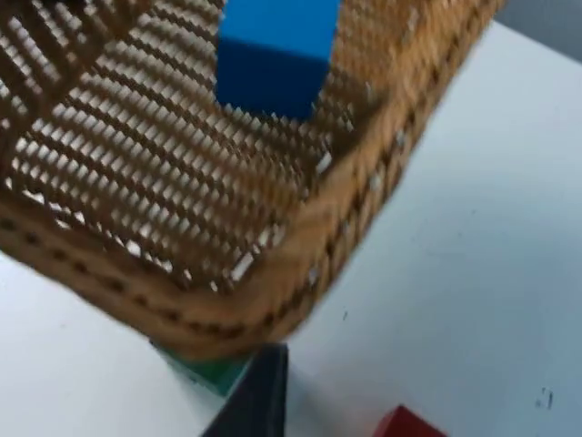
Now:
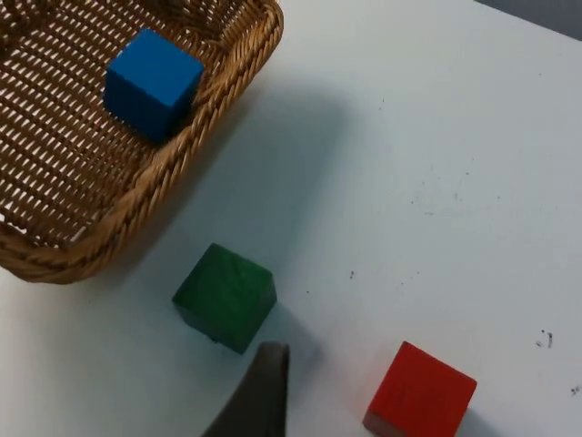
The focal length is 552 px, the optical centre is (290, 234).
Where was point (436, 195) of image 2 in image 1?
[440, 233]
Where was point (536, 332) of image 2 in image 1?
[536, 391]
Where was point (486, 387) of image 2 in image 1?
out of view
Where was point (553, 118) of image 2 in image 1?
[568, 156]
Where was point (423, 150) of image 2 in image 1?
[429, 181]
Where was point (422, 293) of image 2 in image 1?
[418, 342]
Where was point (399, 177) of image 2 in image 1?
[402, 209]
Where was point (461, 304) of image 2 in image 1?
[459, 357]
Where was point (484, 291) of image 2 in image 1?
[483, 345]
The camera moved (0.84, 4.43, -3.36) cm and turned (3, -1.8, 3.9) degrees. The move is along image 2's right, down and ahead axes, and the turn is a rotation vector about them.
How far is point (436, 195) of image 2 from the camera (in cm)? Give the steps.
In image 1: (440, 233)
Lens distortion: small
With the camera's turn undone = (440, 233) rotated by (-3, 1.8, -3.9) degrees = (459, 251)
Disparity in y = 251 − 195 = 56 px
Pixels from centre = 251 − 234 = 17 px
Depth = (focal length × move down − pixels from centre × move ahead) / disparity = (552 × 4.43 − 17 × (-3.36)) / 56 = (2445.36 − (-57.12)) / 56 = 2502.48 / 56 = 44.7 cm
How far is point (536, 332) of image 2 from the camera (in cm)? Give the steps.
In image 1: (536, 391)
Lens distortion: small
With the camera's turn undone = (536, 391) rotated by (-3, 1.8, -3.9) degrees = (573, 407)
Disparity in y = 407 − 332 = 75 px
Pixels from centre = 407 − 234 = 173 px
Depth = (focal length × move down − pixels from centre × move ahead) / disparity = (552 × 4.43 − 173 × (-3.36)) / 75 = (2445.36 − (-581.28)) / 75 = 3026.64 / 75 = 40.4 cm
